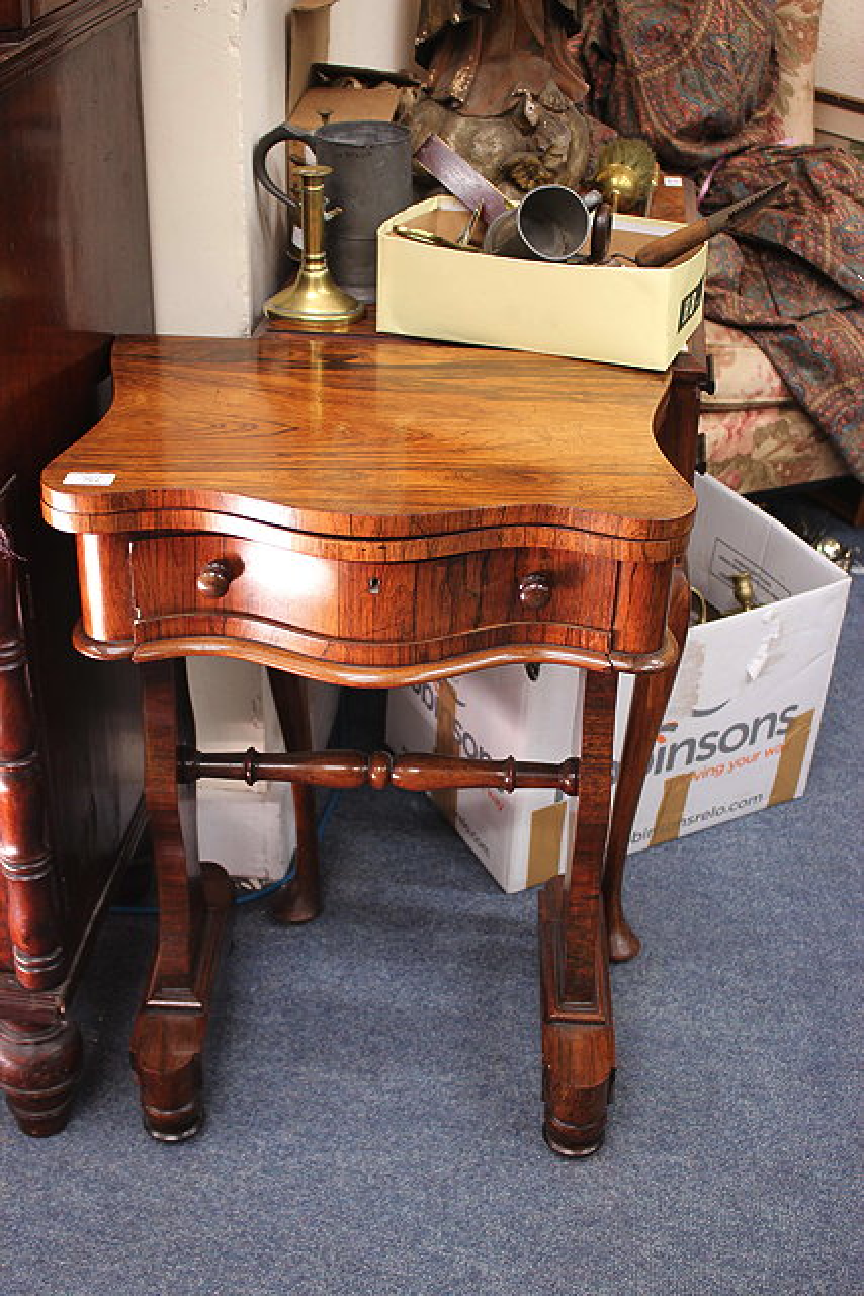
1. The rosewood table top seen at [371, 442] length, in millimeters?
Approximately 525 millimeters.
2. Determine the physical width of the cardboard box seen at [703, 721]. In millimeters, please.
Approximately 400 millimeters.
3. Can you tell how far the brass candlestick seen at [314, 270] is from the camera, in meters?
Around 2.073 meters.
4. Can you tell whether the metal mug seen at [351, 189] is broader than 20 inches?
nope
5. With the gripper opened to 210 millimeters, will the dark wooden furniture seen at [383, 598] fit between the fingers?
nope
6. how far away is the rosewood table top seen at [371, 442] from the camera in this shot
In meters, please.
Roughly 1.828 meters.
